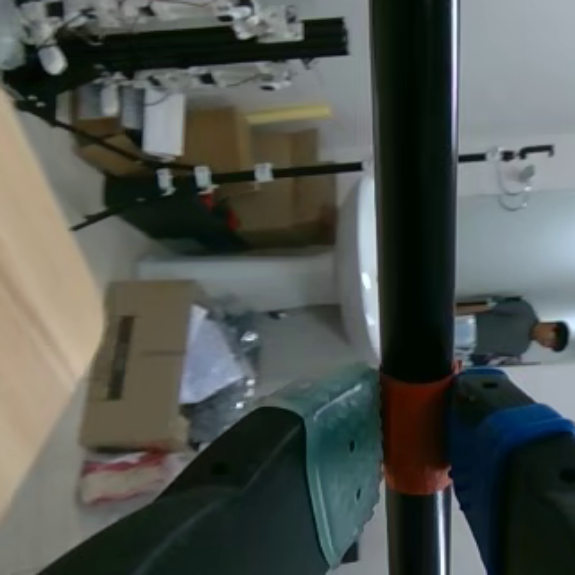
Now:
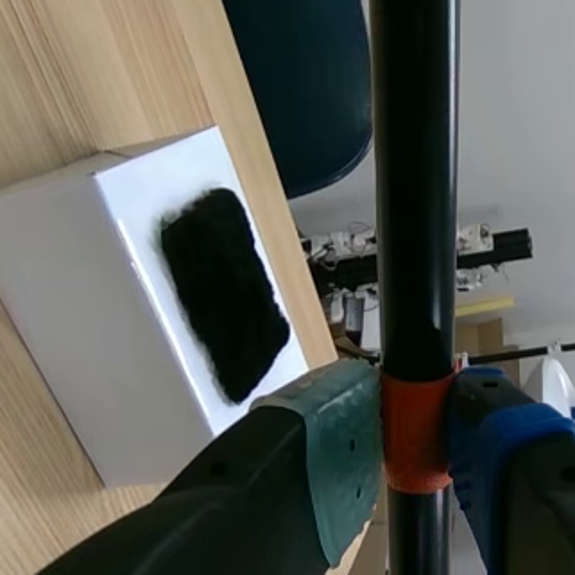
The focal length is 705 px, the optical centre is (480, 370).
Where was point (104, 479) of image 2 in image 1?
out of view
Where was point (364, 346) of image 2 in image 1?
[151, 149]
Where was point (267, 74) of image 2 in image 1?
out of view
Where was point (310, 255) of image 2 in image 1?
[64, 22]
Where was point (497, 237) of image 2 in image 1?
[307, 25]
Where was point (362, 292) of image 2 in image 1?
[142, 81]
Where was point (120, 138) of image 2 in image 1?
out of view
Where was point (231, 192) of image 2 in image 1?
out of view
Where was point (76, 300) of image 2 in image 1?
out of view
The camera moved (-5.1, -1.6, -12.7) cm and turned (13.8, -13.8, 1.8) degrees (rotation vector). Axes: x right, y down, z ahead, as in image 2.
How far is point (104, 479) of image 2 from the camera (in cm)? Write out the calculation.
Match in image 1: out of view, so can't triangulate
Depth by eye ≈ 36.5 cm
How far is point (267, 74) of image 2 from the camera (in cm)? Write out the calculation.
Match in image 1: out of view, so can't triangulate
Depth by eye ≈ 61.2 cm
